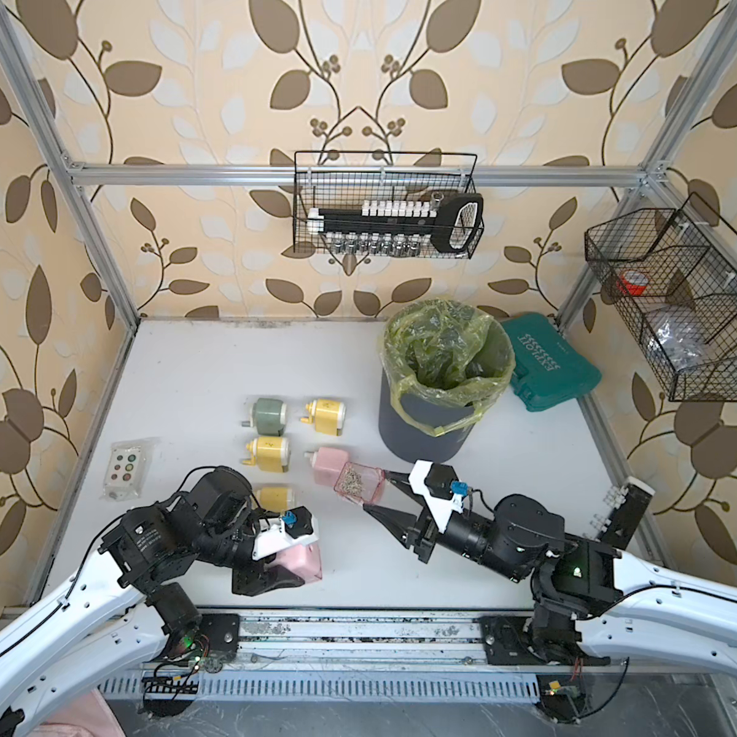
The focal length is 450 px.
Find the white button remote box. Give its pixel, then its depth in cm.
(125, 463), 92.9 cm
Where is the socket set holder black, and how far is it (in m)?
(379, 228), 0.857 m
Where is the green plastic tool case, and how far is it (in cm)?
(550, 370), 105.4 cm
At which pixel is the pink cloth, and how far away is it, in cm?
(89, 715), 69.7 cm
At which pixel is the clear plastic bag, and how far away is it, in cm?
(680, 334), 74.0 cm
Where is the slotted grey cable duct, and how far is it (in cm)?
(320, 689), 71.3 cm
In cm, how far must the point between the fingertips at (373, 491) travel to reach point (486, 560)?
16.4
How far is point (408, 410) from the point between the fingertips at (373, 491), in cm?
20.7
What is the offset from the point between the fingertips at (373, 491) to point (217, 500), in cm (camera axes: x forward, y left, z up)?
-9.2, 19.6, 1.6
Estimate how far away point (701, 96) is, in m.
0.798
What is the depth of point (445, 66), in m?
0.795
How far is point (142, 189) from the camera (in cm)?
97.9
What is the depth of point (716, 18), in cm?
73.8
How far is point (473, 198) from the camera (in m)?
0.812
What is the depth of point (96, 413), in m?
1.104
